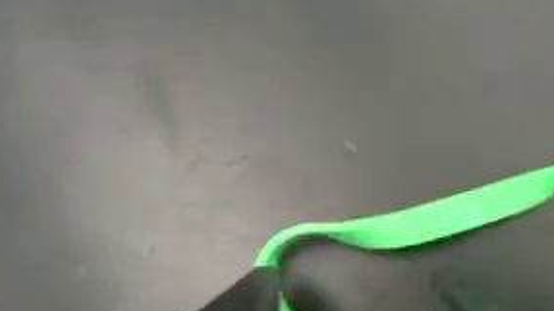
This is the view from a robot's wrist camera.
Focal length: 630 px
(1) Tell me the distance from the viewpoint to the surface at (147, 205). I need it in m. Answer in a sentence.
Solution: The estimated depth of the surface at (147, 205) from the camera is 0.13 m.
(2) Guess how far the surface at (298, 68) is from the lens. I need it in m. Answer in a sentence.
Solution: The surface at (298, 68) has a depth from the camera of 0.13 m.
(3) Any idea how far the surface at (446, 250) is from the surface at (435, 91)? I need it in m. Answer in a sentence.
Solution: A straight line from the surface at (446, 250) to the surface at (435, 91) would be 0.03 m long.
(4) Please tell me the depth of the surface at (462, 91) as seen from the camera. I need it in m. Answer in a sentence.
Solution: In camera coordinates, the surface at (462, 91) has a depth of 0.12 m.
